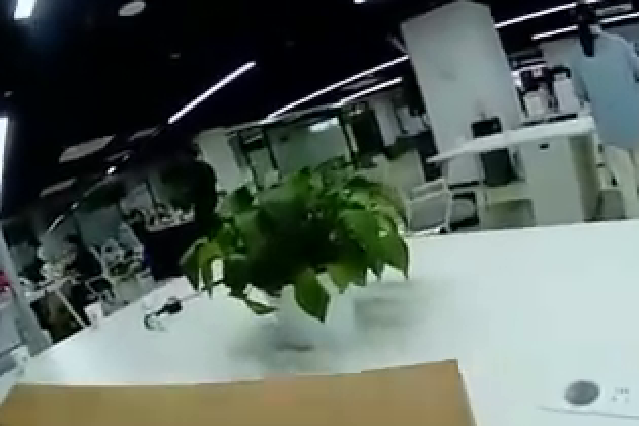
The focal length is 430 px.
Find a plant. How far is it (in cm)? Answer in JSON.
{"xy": [331, 224], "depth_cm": 63.4}
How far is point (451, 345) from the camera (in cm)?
58.9
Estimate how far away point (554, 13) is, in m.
4.28
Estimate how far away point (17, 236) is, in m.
4.61
